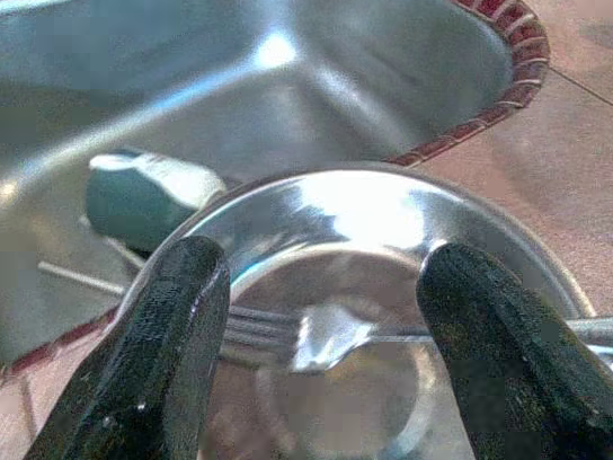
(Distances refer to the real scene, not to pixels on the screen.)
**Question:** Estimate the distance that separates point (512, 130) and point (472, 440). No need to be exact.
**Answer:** 18 cm

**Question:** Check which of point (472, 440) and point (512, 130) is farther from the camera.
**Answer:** Point (512, 130)

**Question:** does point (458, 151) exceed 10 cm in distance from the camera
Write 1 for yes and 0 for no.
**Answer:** 1

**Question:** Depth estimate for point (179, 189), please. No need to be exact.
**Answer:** 34 cm

